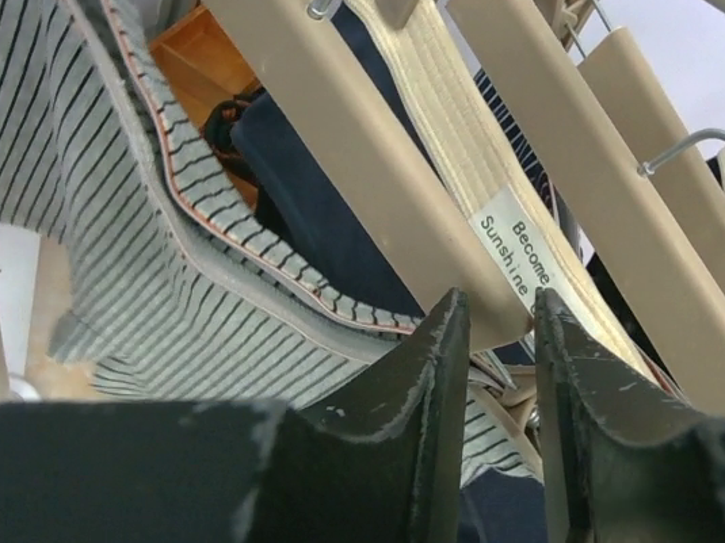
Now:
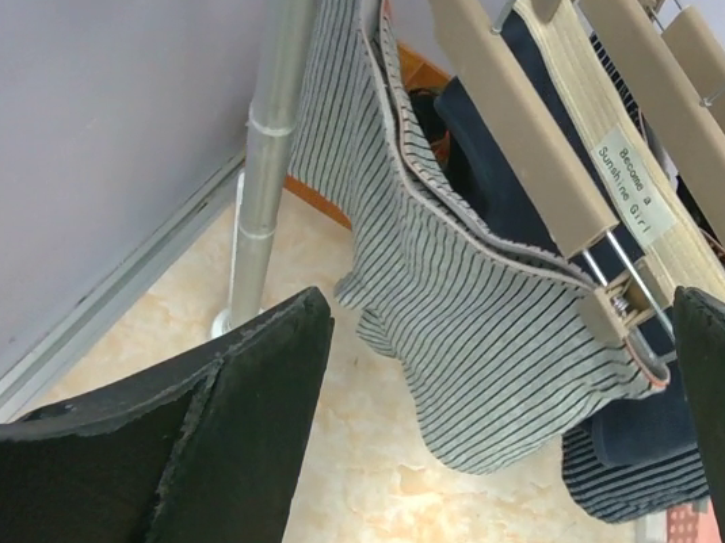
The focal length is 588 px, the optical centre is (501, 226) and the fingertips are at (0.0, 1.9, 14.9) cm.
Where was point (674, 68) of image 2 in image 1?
[598, 116]
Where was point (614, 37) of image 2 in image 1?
[504, 65]
